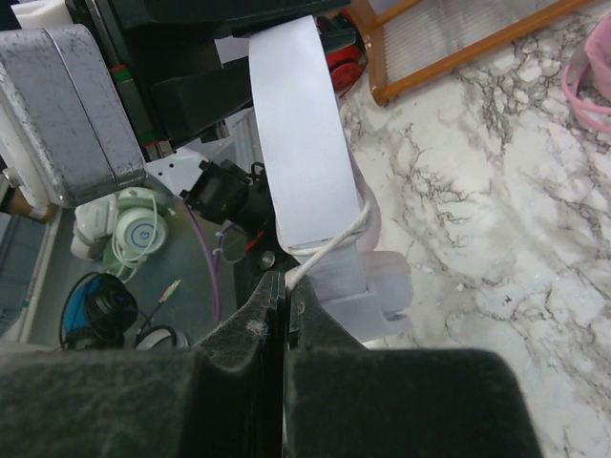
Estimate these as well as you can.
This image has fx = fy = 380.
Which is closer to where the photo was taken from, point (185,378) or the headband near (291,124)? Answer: point (185,378)
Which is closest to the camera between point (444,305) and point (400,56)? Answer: point (444,305)
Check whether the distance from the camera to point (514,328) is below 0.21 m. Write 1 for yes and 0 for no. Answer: 0
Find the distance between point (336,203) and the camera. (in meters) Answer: 0.135
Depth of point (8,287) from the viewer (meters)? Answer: 1.839
